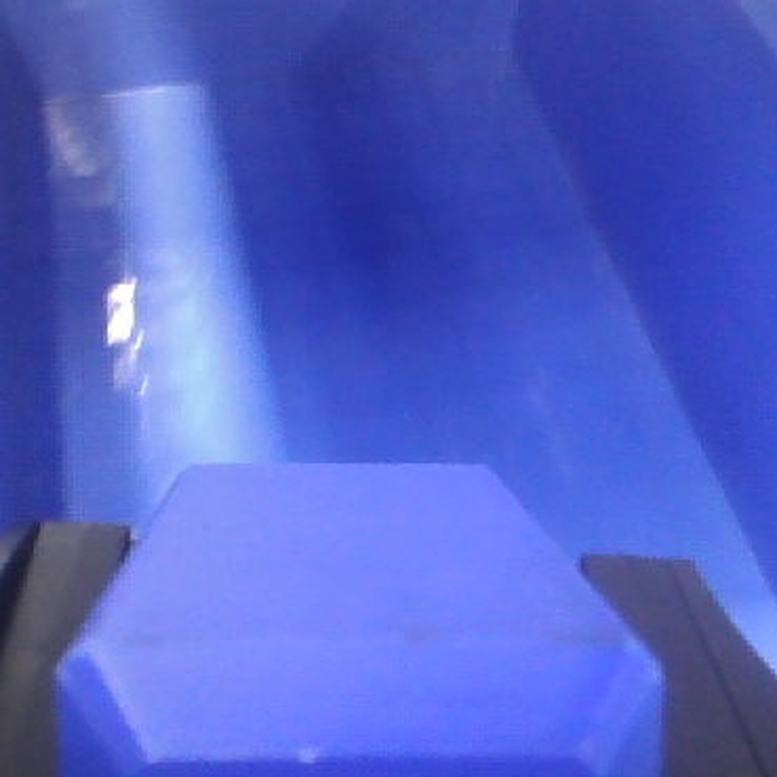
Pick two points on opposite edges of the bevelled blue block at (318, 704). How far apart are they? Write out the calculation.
Actual span ≈ 4.0 cm
Edge pixels: (62, 704), (658, 704)
Apparent span = 658 - 62 = 596 px
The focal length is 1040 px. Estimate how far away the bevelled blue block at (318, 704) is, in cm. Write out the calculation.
Depth = focal length × actual span / apparent span = 1040 × 4.0 / 596 = 7.0 cm
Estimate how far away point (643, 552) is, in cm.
45.1
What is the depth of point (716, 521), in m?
0.459
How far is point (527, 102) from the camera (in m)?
0.622
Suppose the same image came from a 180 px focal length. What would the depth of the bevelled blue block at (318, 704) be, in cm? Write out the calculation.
Depth = focal length × actual span / apparent span = 180 × 4.0 / 596 = 1.2 cm
